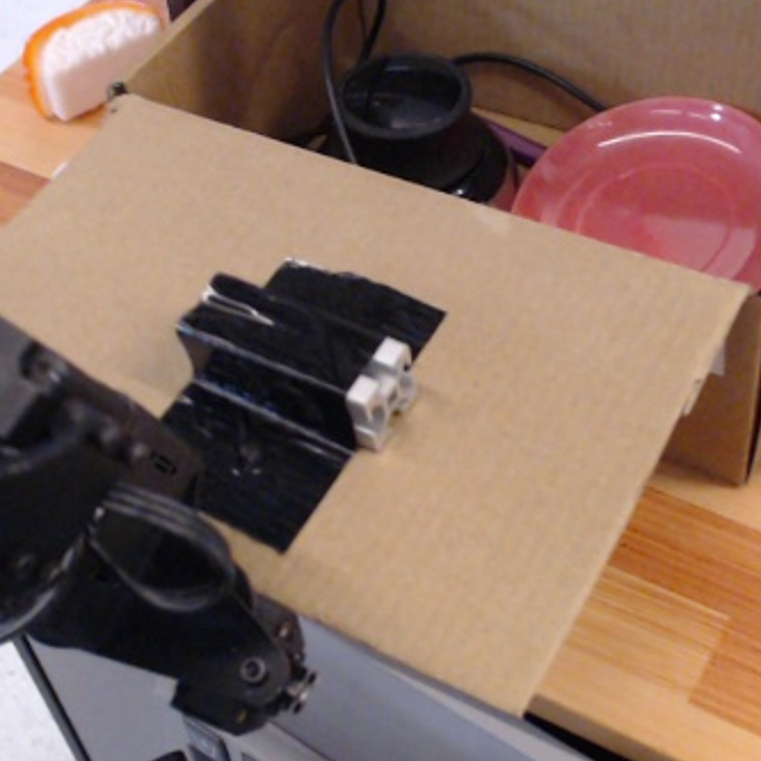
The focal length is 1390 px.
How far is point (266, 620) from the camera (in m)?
0.30
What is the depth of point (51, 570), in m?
0.24
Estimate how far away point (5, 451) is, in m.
0.22
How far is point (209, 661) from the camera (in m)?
0.28
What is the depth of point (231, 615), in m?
0.28
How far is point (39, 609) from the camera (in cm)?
24.5
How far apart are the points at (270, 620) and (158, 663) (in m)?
0.03
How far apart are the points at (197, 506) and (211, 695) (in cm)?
4.1
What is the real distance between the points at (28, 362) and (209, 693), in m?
0.10
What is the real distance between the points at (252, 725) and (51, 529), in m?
0.10
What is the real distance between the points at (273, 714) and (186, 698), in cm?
3.6
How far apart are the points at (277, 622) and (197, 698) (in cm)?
2.3
